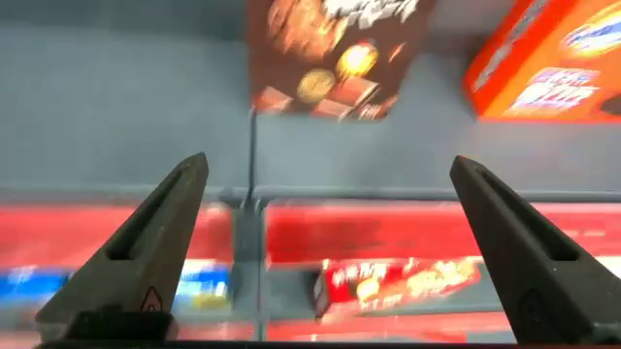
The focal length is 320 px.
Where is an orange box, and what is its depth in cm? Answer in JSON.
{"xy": [548, 58], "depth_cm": 19.2}
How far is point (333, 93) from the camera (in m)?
0.198
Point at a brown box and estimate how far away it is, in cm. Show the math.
Position in the image: (334, 53)
Edge pixels: (249, 59), (411, 59)
Size in the image = 411 - 249 = 162 px
Real size ~ 9.1 cm
Distance from the camera = focal length * real size / size in the image = 320 * 9.1 / 162 = 18.0 cm
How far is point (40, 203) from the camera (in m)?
0.162
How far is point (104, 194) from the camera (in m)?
0.170
